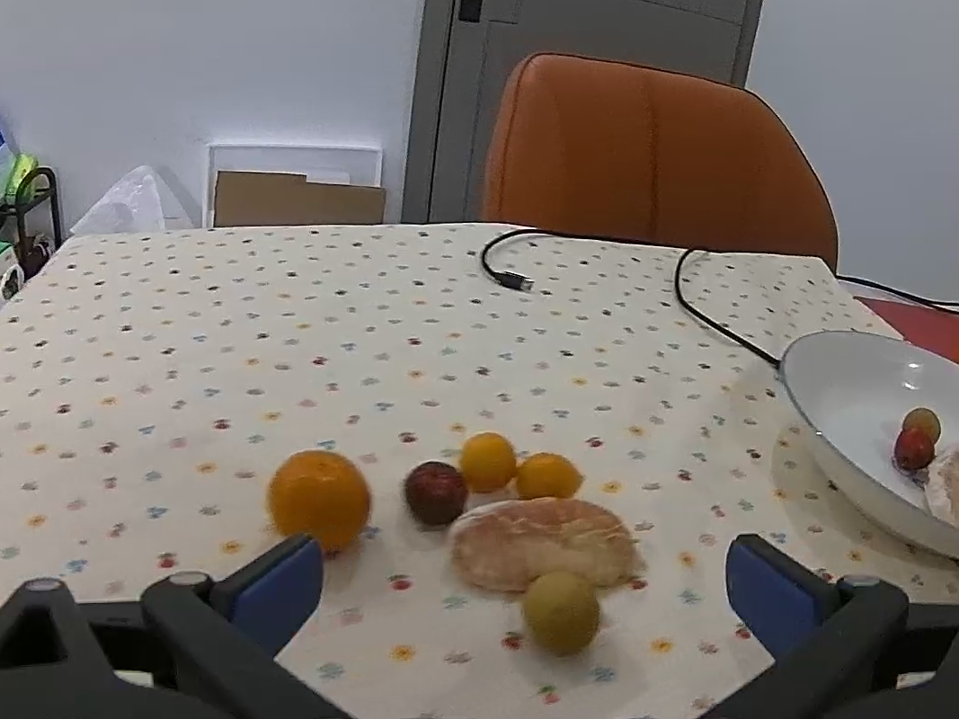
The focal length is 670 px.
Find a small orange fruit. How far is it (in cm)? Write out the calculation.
Location: (317, 495)
Edges: (273, 476), (366, 521)
Size in pixels = sqrt((366 - 273)**2 + (521 - 476)**2) = 103 px
True size ~ 3.7 cm
Depth = focal length * true size / size in pixels = 670 * 3.7 / 103 = 24.1 cm
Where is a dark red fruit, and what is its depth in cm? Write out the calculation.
Location: (437, 491)
Edges: (408, 507), (464, 479)
Size in pixels = sqrt((464 - 408)**2 + (507 - 479)**2) = 63 px
True size ~ 2.4 cm
Depth = focal length * true size / size in pixels = 670 * 2.4 / 63 = 25.5 cm
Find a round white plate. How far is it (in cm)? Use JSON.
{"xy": [851, 386], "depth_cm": 37.9}
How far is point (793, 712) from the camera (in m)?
0.063
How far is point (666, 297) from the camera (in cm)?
48.9
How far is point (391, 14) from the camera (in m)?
1.436
